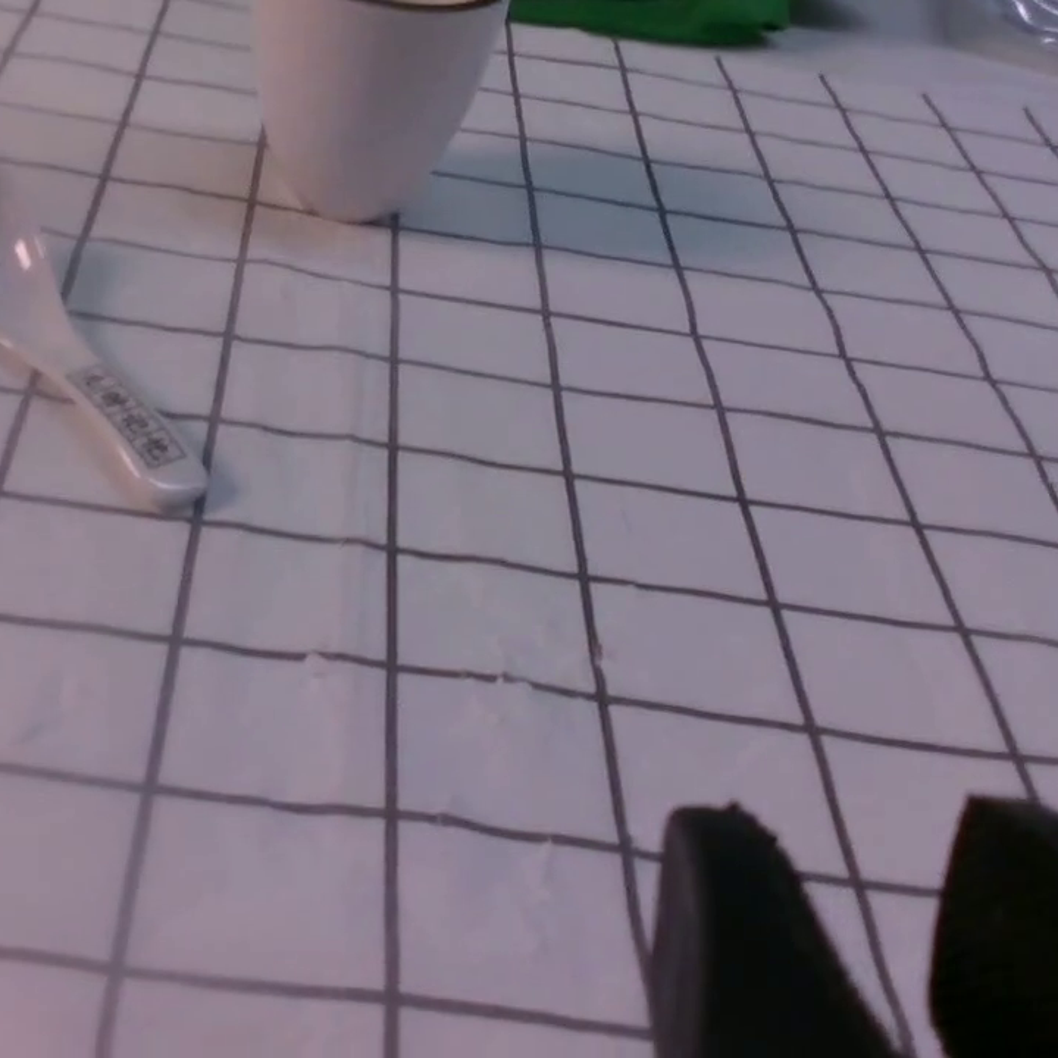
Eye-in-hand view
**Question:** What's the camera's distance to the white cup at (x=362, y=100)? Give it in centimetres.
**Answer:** 39.1

